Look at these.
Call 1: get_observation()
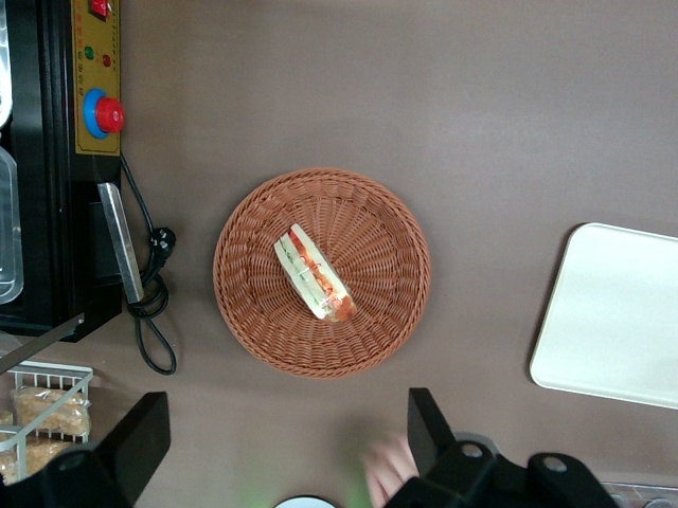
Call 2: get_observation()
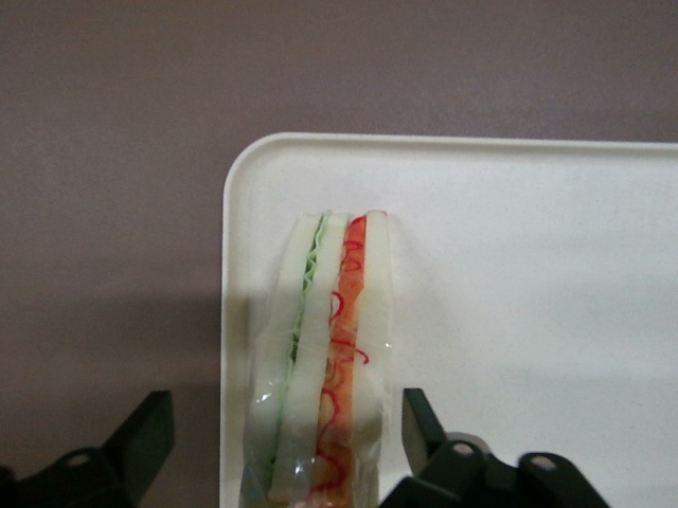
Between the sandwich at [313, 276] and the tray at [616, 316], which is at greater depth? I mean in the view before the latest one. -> The tray
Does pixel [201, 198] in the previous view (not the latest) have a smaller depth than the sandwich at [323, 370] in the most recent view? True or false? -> False
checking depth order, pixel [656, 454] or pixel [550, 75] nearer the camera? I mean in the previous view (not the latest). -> Pixel [550, 75]
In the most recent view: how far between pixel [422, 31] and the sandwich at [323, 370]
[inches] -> 7.2 inches
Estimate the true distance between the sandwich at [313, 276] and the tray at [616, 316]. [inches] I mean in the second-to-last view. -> 18.7 inches
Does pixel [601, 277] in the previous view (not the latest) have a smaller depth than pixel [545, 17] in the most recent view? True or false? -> False
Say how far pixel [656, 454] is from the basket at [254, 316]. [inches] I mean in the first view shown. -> 27.3 inches
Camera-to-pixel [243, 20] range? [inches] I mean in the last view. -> 8.8 inches
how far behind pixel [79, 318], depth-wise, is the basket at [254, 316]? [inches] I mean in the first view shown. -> 3.8 inches
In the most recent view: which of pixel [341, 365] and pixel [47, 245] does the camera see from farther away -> Pixel [47, 245]
